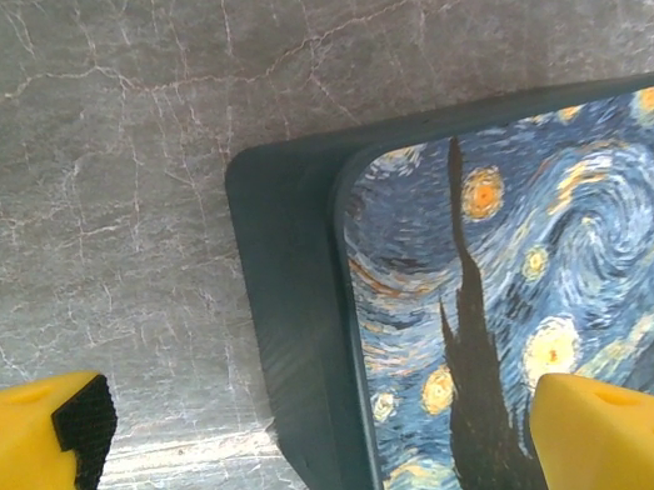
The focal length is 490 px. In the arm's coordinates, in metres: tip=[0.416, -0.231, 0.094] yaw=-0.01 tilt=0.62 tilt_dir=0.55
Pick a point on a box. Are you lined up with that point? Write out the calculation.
Box: at (545, 238)
Spot straight below the gripper: (197, 292)
Gap right in the image ≈ 0.069 m
Gap up in the image ≈ 0.023 m
Image right, in the arm's axes = (cos(yaw), sin(yaw)) = (cos(-0.01), sin(-0.01)) = (1.000, -0.010)
Image up, in the arm's axes = (-sin(yaw), cos(yaw)) = (0.010, 1.000)
Move = gap right × image right + gap up × image up = 0.069 × (1.000, -0.010) + 0.023 × (0.010, 1.000) = (0.069, 0.022) m
Target = tip + move = (0.416, -0.231) + (0.069, 0.022) = (0.485, -0.209) m
Distance to move = √(0.069² + 0.022²) = 0.072 m
Lined up (within 0.02 m)? 0.072 ≥ 0.02, so no
